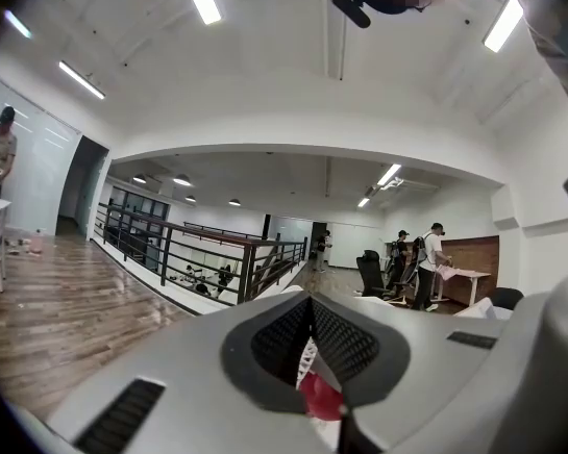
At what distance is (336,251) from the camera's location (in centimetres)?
555.5

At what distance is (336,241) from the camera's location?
5593mm

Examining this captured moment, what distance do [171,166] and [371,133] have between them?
719.1 centimetres

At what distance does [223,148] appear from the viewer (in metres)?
1.97

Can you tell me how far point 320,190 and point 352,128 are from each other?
4331 mm

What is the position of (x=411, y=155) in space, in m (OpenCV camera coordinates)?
(1.386, -0.775, 1.280)

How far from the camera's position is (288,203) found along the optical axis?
5.98 meters

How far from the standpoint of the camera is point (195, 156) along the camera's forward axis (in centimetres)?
473.2

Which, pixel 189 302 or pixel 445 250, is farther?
pixel 445 250

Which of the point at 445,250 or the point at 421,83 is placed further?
the point at 445,250

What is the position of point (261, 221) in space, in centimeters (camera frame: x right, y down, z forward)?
(-88.8, -21.8, 609.1)

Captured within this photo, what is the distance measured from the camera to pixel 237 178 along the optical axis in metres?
6.02

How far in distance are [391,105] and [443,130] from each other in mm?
801

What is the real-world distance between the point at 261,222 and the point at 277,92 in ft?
15.42

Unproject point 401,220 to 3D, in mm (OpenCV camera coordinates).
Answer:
(4099, -166, 4586)

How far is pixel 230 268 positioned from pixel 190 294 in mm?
6101

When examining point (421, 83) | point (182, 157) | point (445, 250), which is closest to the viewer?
point (421, 83)

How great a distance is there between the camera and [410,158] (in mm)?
1299

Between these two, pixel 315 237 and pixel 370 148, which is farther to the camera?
pixel 315 237

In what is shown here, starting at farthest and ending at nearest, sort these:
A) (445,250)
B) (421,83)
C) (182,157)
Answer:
(182,157) → (445,250) → (421,83)

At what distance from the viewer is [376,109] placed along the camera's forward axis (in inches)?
56.58

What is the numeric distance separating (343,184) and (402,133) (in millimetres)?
3937

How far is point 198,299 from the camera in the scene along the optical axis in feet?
6.08
